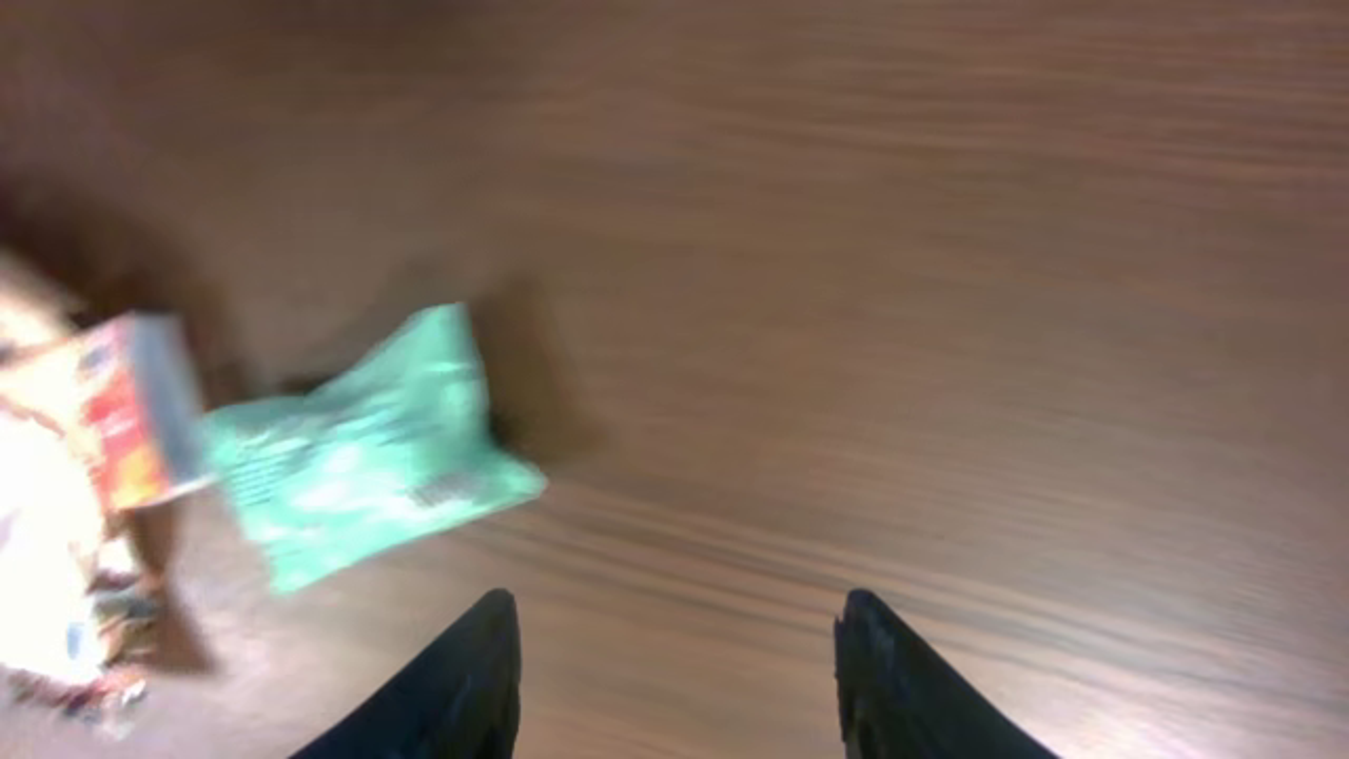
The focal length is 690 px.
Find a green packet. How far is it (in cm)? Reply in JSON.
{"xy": [363, 464], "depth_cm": 23.8}
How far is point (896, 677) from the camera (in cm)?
6.9
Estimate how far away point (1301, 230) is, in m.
0.21
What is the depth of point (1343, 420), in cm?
21.2
